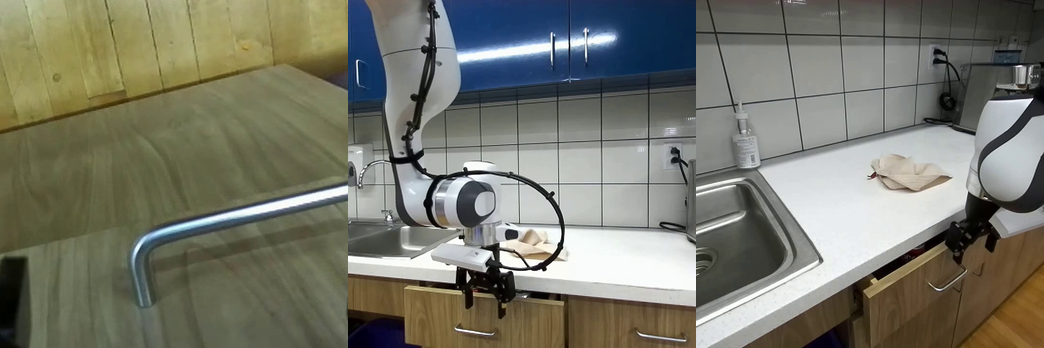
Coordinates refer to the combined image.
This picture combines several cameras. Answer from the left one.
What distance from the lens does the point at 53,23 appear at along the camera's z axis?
874mm

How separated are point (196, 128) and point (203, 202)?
0.649 ft

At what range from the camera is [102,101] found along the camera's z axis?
0.925 meters

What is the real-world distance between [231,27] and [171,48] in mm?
93

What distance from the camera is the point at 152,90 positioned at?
0.937 metres

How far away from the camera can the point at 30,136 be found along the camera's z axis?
2.554 feet

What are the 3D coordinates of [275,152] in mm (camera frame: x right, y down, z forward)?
(90, -19, 575)

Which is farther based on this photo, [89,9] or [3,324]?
[89,9]

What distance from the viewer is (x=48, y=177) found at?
1.995 ft

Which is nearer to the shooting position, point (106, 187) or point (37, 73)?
point (106, 187)

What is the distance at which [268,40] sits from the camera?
0.947 meters

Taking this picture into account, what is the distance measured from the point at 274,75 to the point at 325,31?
0.566 ft

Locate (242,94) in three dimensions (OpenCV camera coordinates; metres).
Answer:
(0.082, -0.099, 0.785)

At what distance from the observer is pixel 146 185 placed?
0.546m

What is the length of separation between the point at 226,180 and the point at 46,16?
0.472 metres

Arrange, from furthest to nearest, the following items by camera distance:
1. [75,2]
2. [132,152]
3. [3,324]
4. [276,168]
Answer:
[75,2], [132,152], [276,168], [3,324]

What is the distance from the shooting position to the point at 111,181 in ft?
1.862

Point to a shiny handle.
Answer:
(273, 209)
